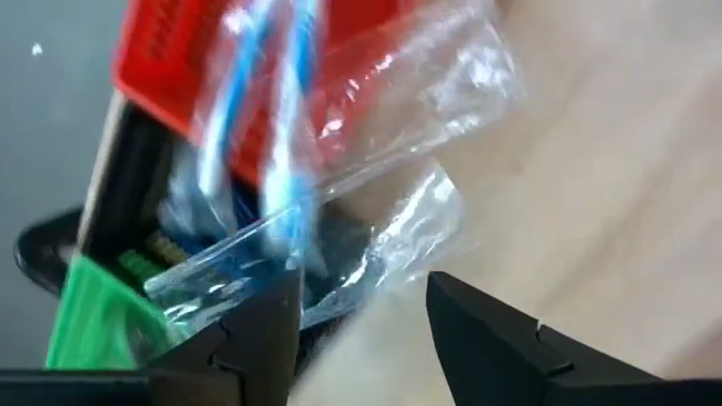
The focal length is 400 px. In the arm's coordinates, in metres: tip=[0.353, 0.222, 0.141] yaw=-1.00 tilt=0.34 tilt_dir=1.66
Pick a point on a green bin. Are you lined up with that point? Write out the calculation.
Green bin: at (97, 323)
Where the gripper would land: (414, 218)
Error right in the picture ≈ -0.199 m
Error up in the picture ≈ -0.073 m
Picture right, in the arm's axes = (cos(yaw), sin(yaw)) = (cos(-1.00), sin(-1.00)) = (0.540, -0.841)
Picture up, in the arm's axes = (-sin(yaw), cos(yaw)) = (0.841, 0.540)
Move = error right * picture right + error up * picture up = -0.199 * (0.540, -0.841) + (-0.073) * (0.841, 0.540) = (-0.169, 0.128) m
New position = tip + move = (0.353, 0.222) + (-0.169, 0.128) = (0.184, 0.350) m
Distance to move = sqrt((-0.169)^2 + 0.128^2) = 0.212 m
Lined up (within 0.02 m)? 0.212 >= 0.02, so no
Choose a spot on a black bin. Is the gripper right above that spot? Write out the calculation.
Black bin: at (133, 173)
Where the gripper would land: (414, 218)
Error right in the picture ≈ -0.160 m
Error up in the picture ≈ 0.026 m
Picture right, in the arm's axes = (cos(yaw), sin(yaw)) = (cos(-1.00), sin(-1.00)) = (0.540, -0.841)
Picture up, in the arm's axes = (-sin(yaw), cos(yaw)) = (0.841, 0.540)
Move = error right * picture right + error up * picture up = -0.160 * (0.540, -0.841) + 0.026 * (0.841, 0.540) = (-0.065, 0.149) m
New position = tip + move = (0.353, 0.222) + (-0.065, 0.149) = (0.288, 0.371) m
Distance to move = sqrt((-0.065)^2 + 0.149^2) = 0.163 m
Lined up (within 0.02 m)? 0.163 >= 0.02, so no
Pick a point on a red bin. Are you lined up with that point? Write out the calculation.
Red bin: at (177, 50)
Where the gripper would land: (414, 218)
Error right in the picture ≈ -0.114 m
Error up in the picture ≈ 0.089 m
Picture right, in the arm's axes = (cos(yaw), sin(yaw)) = (cos(-1.00), sin(-1.00)) = (0.540, -0.841)
Picture up, in the arm's axes = (-sin(yaw), cos(yaw)) = (0.841, 0.540)
Move = error right * picture right + error up * picture up = -0.114 * (0.540, -0.841) + 0.089 * (0.841, 0.540) = (0.013, 0.144) m
New position = tip + move = (0.353, 0.222) + (0.013, 0.144) = (0.366, 0.366) m
Distance to move = sqrt(0.013^2 + 0.144^2) = 0.145 m
Lined up (within 0.02 m)? 0.145 >= 0.02, so no
